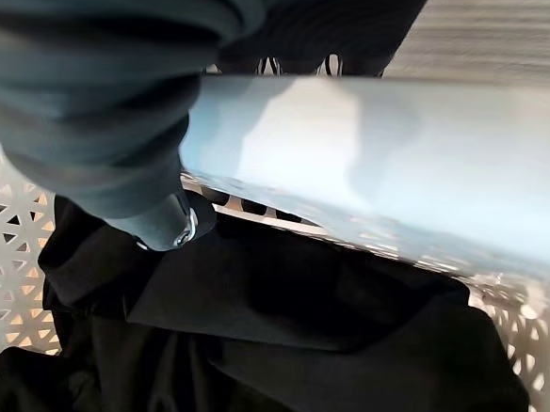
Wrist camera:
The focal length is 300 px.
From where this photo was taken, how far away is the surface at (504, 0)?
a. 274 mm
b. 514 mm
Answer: b.
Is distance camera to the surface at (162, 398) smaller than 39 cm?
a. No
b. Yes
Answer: b.
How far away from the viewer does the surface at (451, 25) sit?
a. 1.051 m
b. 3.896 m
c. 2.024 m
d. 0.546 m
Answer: d.
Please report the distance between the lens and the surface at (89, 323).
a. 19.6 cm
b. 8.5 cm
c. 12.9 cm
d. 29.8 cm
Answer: a.
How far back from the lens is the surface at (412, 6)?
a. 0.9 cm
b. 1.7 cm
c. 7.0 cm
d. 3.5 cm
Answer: c.
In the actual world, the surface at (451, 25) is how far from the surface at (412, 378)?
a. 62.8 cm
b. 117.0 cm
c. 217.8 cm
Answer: a.
